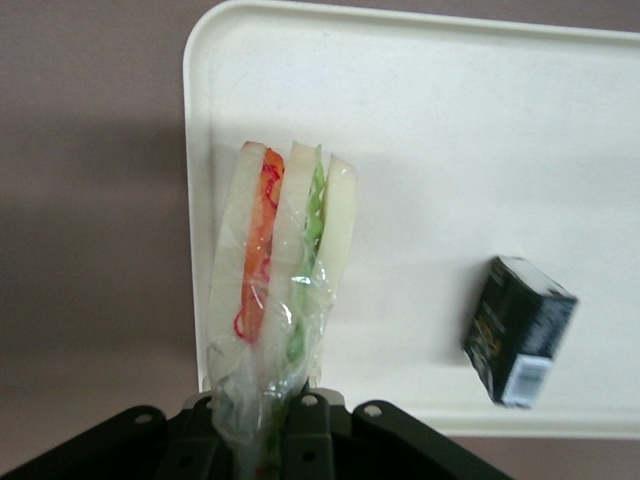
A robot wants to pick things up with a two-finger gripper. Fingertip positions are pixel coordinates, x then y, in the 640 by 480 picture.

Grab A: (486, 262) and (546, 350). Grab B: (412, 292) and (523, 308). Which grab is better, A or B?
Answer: A

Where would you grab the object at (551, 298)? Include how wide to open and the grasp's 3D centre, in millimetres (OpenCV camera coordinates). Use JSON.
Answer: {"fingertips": [[477, 382], [548, 268]], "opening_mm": 90, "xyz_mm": [122, 54, 250]}

